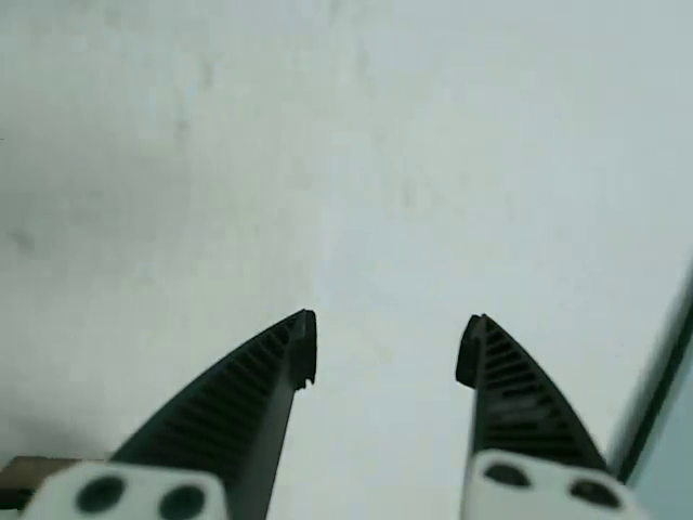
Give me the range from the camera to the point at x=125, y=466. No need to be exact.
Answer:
8 centimeters
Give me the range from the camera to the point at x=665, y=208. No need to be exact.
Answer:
29 centimeters
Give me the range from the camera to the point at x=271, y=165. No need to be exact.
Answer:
22 centimeters
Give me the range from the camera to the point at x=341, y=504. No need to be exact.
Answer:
24 centimeters
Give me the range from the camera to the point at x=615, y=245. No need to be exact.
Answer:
28 centimeters
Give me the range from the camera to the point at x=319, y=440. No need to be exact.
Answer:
23 centimeters
